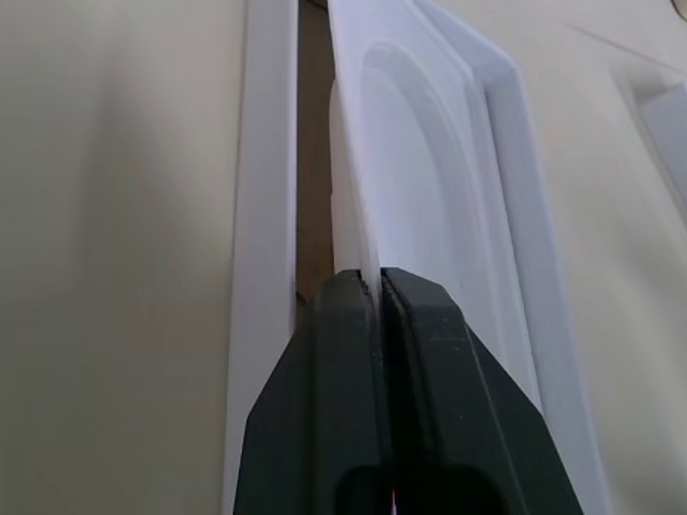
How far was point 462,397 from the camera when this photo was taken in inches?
2.52

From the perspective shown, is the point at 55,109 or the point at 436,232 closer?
the point at 55,109

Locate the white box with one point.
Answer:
[266,175]

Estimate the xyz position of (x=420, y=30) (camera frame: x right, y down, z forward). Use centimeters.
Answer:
(2.4, -7.0, 17.8)

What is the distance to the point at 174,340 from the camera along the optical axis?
100 millimetres

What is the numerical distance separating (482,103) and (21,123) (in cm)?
14.7

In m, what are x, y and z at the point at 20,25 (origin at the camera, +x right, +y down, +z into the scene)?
(-0.059, -0.042, 0.101)

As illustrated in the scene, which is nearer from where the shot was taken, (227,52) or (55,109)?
(55,109)

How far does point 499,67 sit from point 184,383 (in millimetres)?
156

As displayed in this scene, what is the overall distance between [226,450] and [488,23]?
0.693 feet

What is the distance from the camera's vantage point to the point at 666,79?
38.6 centimetres

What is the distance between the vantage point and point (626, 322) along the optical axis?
23.0 cm

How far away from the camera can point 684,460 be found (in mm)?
218

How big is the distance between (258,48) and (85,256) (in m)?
0.07

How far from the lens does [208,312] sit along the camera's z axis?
0.11 metres

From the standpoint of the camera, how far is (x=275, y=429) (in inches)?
2.51

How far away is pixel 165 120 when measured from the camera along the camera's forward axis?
11.4cm

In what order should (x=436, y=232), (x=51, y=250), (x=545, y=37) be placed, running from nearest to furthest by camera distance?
(x=51, y=250), (x=436, y=232), (x=545, y=37)
